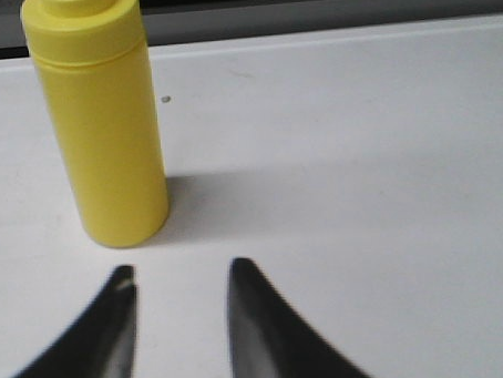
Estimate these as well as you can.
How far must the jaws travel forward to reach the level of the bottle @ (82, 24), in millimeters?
167 millimeters
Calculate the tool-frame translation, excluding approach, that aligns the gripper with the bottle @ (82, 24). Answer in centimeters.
left by 5.1 centimeters; up by 3.7 centimeters
